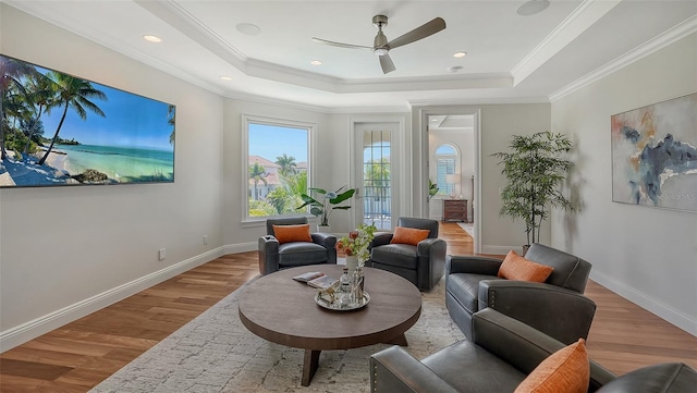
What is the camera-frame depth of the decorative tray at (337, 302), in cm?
223.4
